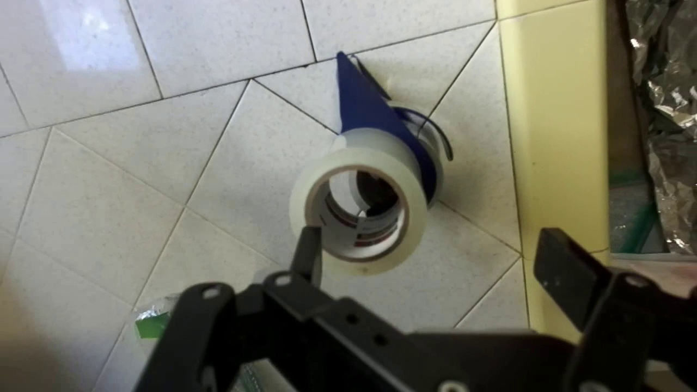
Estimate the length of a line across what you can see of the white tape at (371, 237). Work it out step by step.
Real span ≈ 5.5 cm
Edges: (319, 159), (411, 253)
Span in pixels = √((411 − 319)² + (253 − 159)²) = 132 px
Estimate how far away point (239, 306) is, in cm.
11.1
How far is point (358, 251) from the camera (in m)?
0.177
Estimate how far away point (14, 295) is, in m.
0.342
